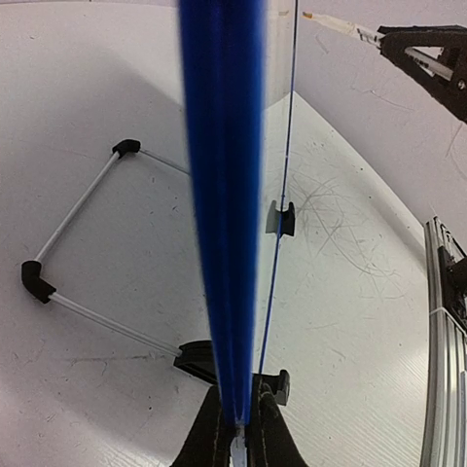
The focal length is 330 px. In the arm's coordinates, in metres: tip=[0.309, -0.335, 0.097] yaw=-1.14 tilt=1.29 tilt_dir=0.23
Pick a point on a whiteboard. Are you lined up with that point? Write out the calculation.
Whiteboard: at (148, 253)
Where the gripper would land if lowered straight down: (143, 428)
Offset right in the picture ≈ -0.018 m
Offset up in the picture ≈ 0.115 m
Picture right, in the arm's axes = (cos(yaw), sin(yaw)) = (cos(-1.14), sin(-1.14)) = (0.418, -0.909)
Picture up, in the arm's axes = (-sin(yaw), cos(yaw)) = (0.909, 0.418)
Move = offset right × picture right + offset up × picture up = -0.018 × (0.418, -0.909) + 0.115 × (0.909, 0.418) = (0.097, 0.064) m
Target = tip + move = (0.309, -0.335) + (0.097, 0.064) = (0.406, -0.271) m
Distance to move = √(0.097² + 0.064²) = 0.116 m
Lined up (within 0.02 m)? 0.116 ≥ 0.02, so no
